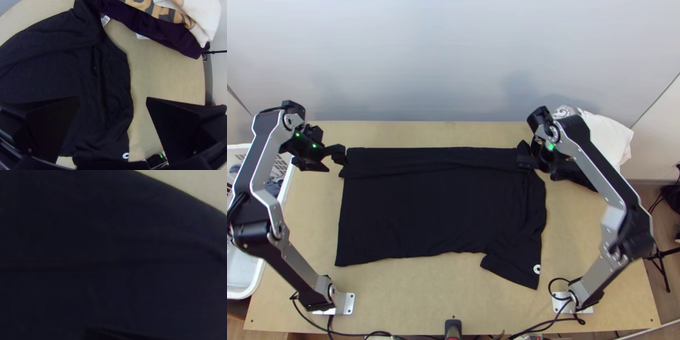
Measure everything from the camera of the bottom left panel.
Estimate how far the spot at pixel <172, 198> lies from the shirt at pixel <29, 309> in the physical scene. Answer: 10.1 in
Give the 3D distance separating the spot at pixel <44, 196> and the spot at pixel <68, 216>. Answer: 1.3 in
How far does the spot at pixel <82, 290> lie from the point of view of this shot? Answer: 10.3 in
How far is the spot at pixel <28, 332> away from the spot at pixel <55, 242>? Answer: 3.8 in
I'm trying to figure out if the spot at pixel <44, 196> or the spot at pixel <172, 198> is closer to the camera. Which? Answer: The spot at pixel <44, 196>
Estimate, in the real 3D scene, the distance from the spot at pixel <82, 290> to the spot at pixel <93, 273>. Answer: 0.9 in
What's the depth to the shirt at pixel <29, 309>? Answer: 8.9 in
